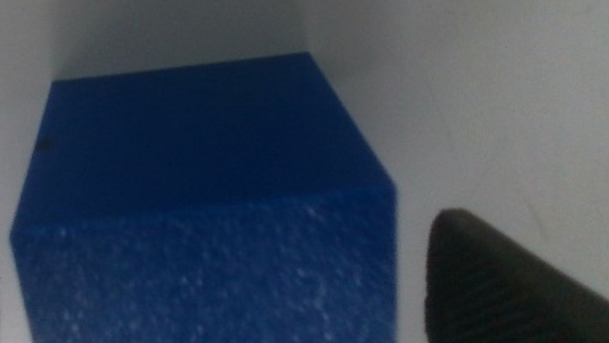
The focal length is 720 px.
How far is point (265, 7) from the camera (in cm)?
13.0
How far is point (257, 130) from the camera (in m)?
0.105
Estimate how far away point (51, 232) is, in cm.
8.5
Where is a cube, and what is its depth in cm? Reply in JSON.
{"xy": [203, 203], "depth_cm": 8.6}
